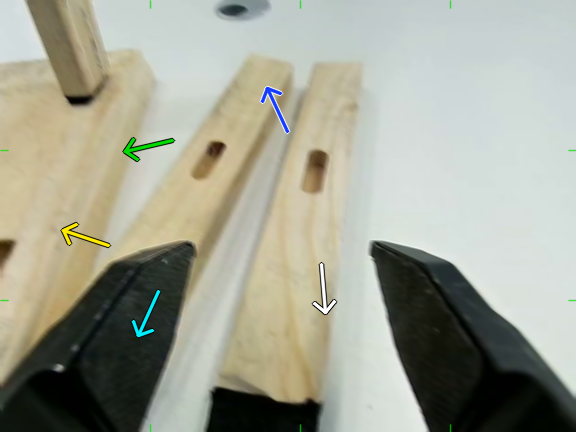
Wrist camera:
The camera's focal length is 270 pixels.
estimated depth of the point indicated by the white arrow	11 cm
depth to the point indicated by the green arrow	18 cm
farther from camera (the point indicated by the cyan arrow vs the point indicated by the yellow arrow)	the point indicated by the yellow arrow
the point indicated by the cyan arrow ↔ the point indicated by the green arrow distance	15 cm
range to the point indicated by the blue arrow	19 cm
